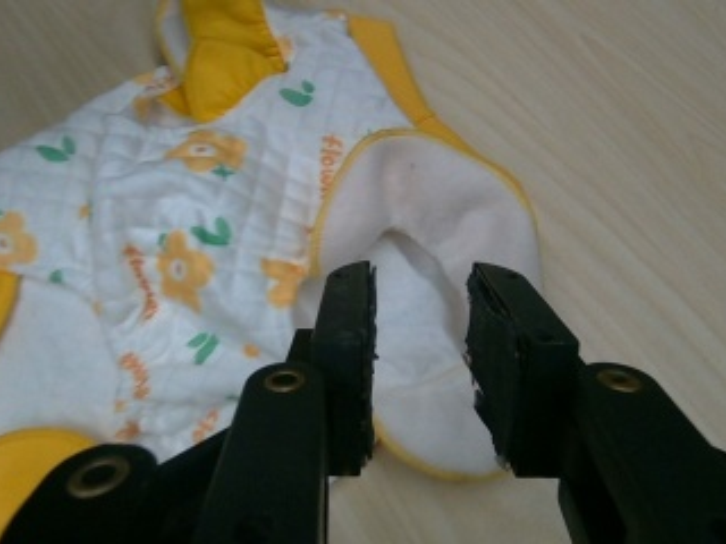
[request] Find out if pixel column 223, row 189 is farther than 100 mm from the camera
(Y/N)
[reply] Y
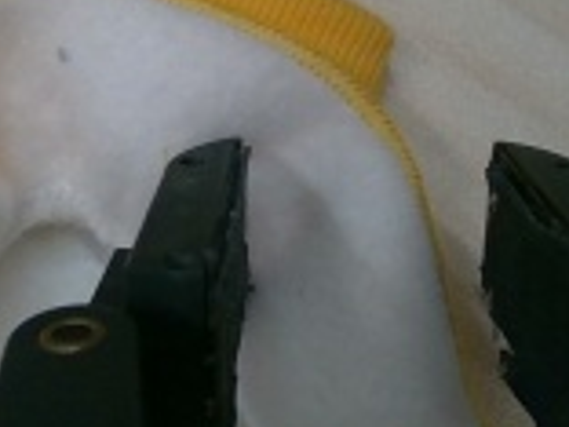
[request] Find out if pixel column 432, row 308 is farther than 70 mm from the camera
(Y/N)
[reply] Y
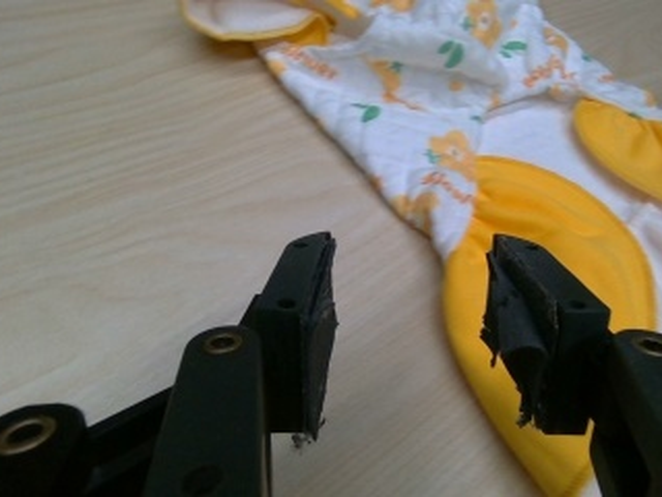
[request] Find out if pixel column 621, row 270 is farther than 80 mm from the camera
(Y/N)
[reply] Y
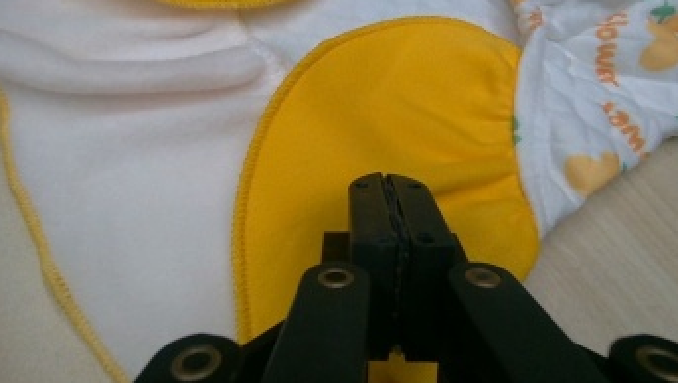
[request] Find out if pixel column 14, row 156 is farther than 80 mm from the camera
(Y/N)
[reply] Y
